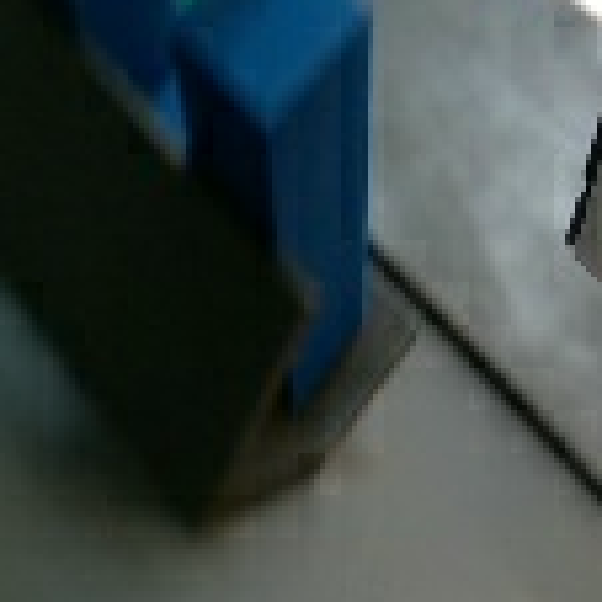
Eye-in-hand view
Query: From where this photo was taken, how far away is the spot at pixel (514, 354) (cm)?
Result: 39.3
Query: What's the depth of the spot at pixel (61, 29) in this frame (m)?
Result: 0.205
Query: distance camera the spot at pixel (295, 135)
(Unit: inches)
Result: 6.5
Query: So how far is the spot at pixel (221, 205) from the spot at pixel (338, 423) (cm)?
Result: 7.5
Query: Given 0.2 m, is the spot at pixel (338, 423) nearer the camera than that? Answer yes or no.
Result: no
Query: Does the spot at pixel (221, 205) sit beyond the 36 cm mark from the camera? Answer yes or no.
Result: no
